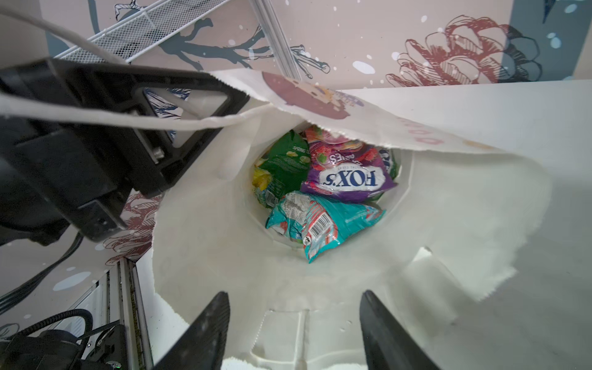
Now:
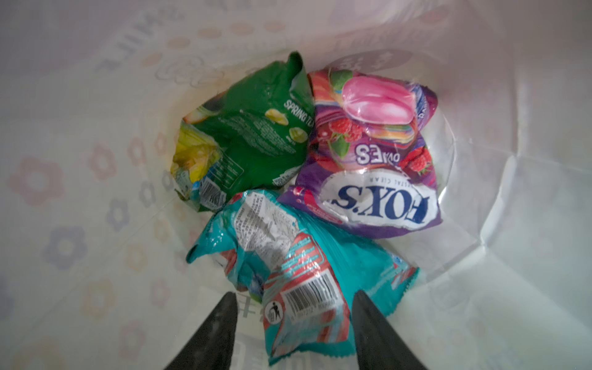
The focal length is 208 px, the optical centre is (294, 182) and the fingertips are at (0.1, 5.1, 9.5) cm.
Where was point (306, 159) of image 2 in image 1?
[309, 168]
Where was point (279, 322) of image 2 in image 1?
[309, 243]
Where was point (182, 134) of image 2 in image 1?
[254, 172]
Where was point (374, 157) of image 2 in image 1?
[338, 159]
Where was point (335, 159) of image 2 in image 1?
[320, 164]
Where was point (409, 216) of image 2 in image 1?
[367, 183]
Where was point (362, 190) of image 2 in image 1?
[336, 175]
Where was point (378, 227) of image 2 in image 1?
[351, 191]
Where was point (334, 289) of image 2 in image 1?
[328, 219]
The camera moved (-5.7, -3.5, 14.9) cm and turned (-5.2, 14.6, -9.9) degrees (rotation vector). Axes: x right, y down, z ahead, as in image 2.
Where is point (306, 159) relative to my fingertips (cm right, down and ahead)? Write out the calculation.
In image 1: (309, 168)
Lens distortion: small
Without the rotation = (309, 168) rotated by (5.2, -14.6, 9.9) degrees = (260, 147)
Shift in x = 260 − 306 = -46 px
Pixels from centre = 260 − 294 = -34 px
Depth = (focal length × move right − pixels from centre × move ahead) / shift = (208 × (-5.7) − (-34) × 14.9) / (-46) = (-1185.6 − (-506.6)) / (-46) = -679 / (-46) = 14.8 cm
Right of the camera = (x − centre x) × depth / focal length = (306 − 294) × 14.8 / 208 = 0.9 cm
Down from the camera = (y − centre y) × depth / focal length = (159 − 182) × 14.8 / 208 = -1.6 cm
Offset = (right, down, depth) − fingertips = (0.9, -1.6, 14.8) − (0.1, 5.1, 9.5) = (0.8, -6.7, 5.3) cm
Between the fingers? no
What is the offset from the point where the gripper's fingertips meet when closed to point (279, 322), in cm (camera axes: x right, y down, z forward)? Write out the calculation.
In image 1: (309, 243)
Lens distortion: small
Without the rotation = (309, 243) rotated by (5.2, -14.6, 9.9) degrees = (247, 221)
Shift in y = 221 − 322 = -101 px
Pixels from centre = 221 − 182 = 39 px
Depth = (focal length × move down − pixels from centre × move ahead) / shift = (208 × (-3.5) − 39 × 14.9) / (-101) = (-728 − 581.1) / (-101) = -1309.1 / (-101) = 13.0 cm
Right of the camera ≈ -0.9 cm
Down from the camera ≈ 8.1 cm
Offset = (right, down, depth) − fingertips = (-0.9, 8.1, 13.0) − (0.1, 5.1, 9.5) = (-1.0, 3.0, 3.5) cm
Between the fingers? no
